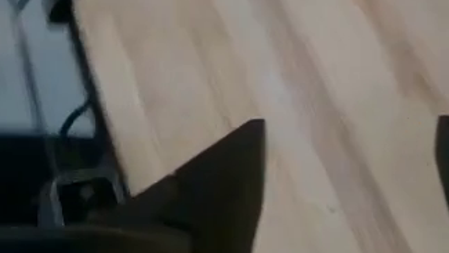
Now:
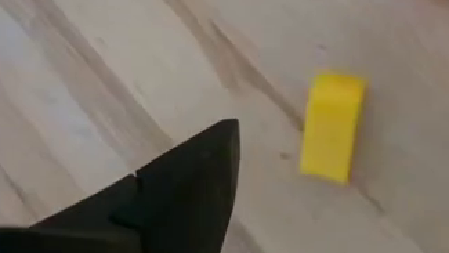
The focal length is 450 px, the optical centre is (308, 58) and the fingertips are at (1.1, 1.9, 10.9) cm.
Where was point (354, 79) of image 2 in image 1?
out of view
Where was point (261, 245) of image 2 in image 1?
[400, 227]
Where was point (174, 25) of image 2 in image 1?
[368, 32]
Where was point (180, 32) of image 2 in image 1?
[371, 39]
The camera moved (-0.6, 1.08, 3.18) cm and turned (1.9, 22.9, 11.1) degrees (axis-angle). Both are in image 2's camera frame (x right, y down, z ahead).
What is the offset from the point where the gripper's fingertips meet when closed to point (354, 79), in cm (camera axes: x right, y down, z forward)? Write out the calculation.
Match in image 1: out of view, so can't triangulate
Depth ≈ 15.4 cm
Right of the camera = (x - centre x) * depth / focal length = (354 - 308) * 15.4 / 450 = 1.6 cm
Down from the camera = (y - centre y) * depth / focal length = (79 - 58) * 15.4 / 450 = 0.7 cm
From the fingertips = (right, down, depth) - fingertips = (1.6, 0.7, 15.4) - (1.1, 1.9, 10.9) = (0.5, -1.2, 4.5) cm
Between the fingers? no
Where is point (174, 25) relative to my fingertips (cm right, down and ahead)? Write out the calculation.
Match in image 1: (368, 32)
Lens distortion: small
With the camera's turn undone = (368, 32) rotated by (-1.9, -22.9, -11.1) degrees = (181, 53)
Shift in y = 53 - 25 = 28 px
Pixels from centre = 53 - 58 = -5 px
Depth = (focal length * move down - pixels from centre * move ahead) / shift = (450 * 1.08 - (-5) * 3.18) / 28 = (486 - (-15.9)) / 28 = 501.9 / 28 = 17.9 cm
Right of the camera = (x - centre x) * depth / focal length = (174 - 308) * 17.9 / 450 = -5.3 cm
Down from the camera = (y - centre y) * depth / focal length = (25 - 58) * 17.9 / 450 = -1.3 cm
From the fingertips = (right, down, depth) - fingertips = (-5.3, -1.3, 17.9) - (1.1, 1.9, 10.9) = (-6.4, -3.2, 7.0) cm
Between the fingers? no
